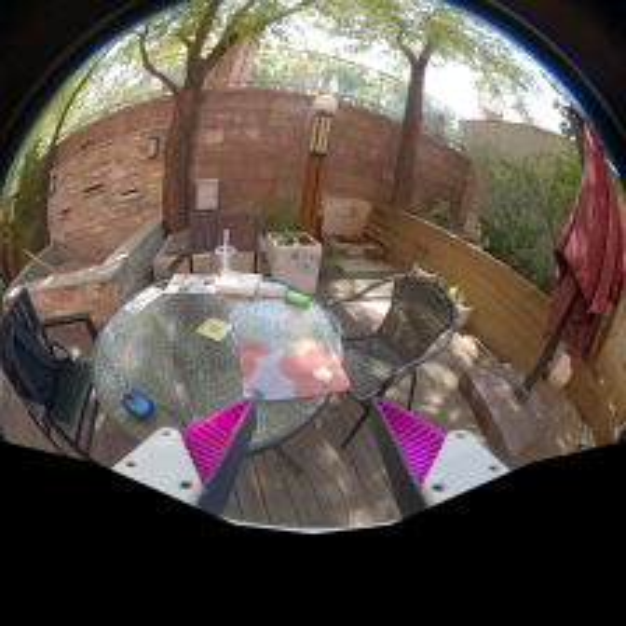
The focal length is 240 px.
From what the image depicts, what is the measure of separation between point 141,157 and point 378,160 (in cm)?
375.0

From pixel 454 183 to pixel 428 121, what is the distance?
4.850 ft

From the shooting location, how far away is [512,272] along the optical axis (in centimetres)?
170.1

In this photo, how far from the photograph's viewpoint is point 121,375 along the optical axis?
1.522ft

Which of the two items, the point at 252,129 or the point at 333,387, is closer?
the point at 333,387

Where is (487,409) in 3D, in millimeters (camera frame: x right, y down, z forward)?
(1180, 658, 1234)

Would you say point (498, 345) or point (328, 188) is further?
point (328, 188)

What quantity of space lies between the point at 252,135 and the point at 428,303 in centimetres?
332.3

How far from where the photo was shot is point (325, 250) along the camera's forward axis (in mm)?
3244

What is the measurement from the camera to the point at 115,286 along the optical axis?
148.5 centimetres

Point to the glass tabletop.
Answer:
(174, 350)

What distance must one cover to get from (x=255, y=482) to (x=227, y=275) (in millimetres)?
937

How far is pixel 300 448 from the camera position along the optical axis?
1106mm

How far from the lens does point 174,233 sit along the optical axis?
112.47 inches

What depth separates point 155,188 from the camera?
2.513m

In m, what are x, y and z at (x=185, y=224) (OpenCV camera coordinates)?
(-1.884, -1.290, 3.096)

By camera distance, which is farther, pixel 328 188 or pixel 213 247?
pixel 328 188

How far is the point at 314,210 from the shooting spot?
248.6 centimetres
